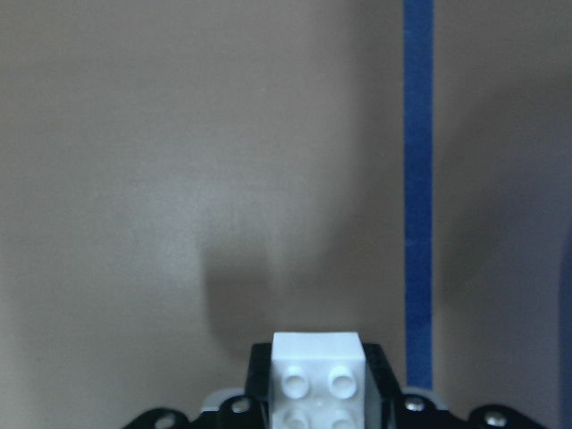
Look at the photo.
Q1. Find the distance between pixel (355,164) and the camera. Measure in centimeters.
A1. 15.6 centimeters from the camera.

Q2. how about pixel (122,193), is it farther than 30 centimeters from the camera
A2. No.

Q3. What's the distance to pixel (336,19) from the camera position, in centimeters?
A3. Approximately 14.8 centimeters.

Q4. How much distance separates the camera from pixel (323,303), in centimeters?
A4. It's about 16.6 centimeters away.

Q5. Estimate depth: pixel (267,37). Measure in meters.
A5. About 0.149 meters from the camera.

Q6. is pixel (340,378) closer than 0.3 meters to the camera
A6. Yes.

